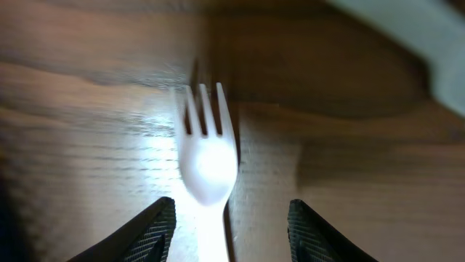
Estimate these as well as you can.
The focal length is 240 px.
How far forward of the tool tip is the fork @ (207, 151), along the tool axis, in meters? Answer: It's 0.013 m.
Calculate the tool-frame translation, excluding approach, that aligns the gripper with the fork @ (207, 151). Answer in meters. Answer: It's 0.009 m left and 0.022 m up.
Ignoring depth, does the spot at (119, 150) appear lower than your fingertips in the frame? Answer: No.
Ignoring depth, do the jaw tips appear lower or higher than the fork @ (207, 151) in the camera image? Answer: The jaw tips are lower in the camera image.
